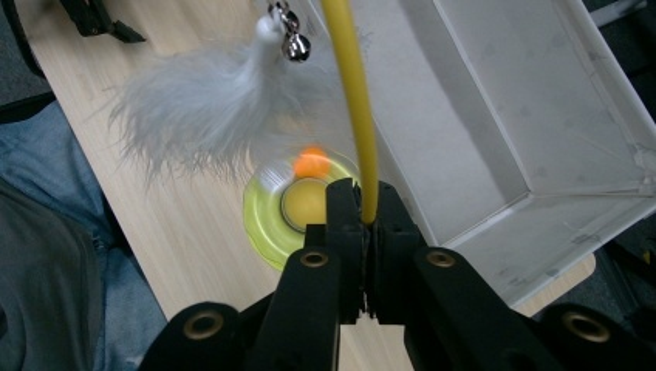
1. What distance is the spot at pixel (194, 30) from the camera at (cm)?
Approximately 47.0cm
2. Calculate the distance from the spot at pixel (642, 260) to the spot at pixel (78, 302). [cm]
Approximately 158.1cm
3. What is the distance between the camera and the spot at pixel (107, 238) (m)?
Approximately 0.485m
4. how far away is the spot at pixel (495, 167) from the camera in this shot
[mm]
Approximately 514mm
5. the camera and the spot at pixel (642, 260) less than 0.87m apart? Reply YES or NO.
NO
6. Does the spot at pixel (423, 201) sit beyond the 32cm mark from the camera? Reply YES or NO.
YES
